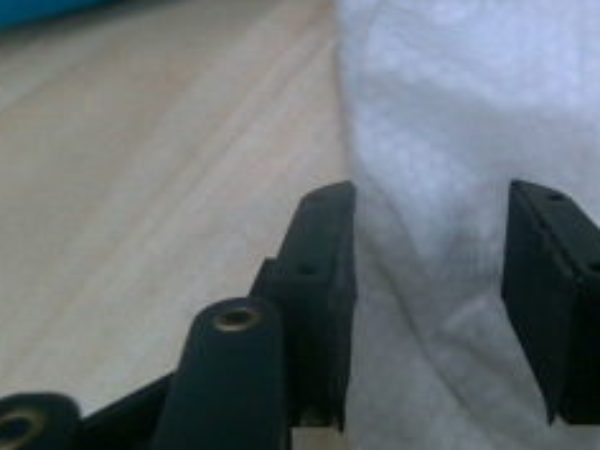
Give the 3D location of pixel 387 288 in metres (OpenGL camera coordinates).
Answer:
(0.016, -0.012, -0.102)

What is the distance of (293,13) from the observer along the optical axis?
13.3 centimetres

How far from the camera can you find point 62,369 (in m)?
0.120

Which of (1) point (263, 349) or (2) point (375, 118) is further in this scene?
(2) point (375, 118)

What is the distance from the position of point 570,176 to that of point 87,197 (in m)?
0.101

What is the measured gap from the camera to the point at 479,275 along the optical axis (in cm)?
9.7

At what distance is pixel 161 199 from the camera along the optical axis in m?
0.125

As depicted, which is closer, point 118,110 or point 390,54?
point 390,54

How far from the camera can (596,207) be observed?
0.099m

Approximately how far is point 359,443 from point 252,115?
7.3 cm

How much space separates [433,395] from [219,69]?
86 millimetres

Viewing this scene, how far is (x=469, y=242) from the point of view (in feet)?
0.318

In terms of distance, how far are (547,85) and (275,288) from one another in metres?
0.069

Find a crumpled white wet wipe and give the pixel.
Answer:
[499,80]

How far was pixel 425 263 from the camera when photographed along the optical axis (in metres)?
0.097

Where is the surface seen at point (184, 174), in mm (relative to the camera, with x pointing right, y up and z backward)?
(-25, 11, -126)

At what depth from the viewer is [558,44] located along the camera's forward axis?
10.4cm
